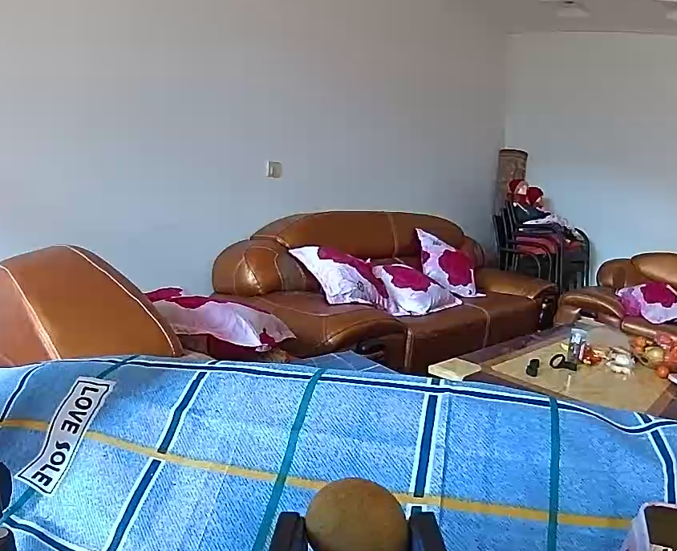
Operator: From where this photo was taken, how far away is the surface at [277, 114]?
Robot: 271 cm
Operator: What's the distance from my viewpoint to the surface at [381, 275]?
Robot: 253 cm
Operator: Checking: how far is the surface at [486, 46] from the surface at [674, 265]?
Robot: 246 cm
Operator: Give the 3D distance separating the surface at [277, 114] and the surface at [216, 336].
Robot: 175 cm
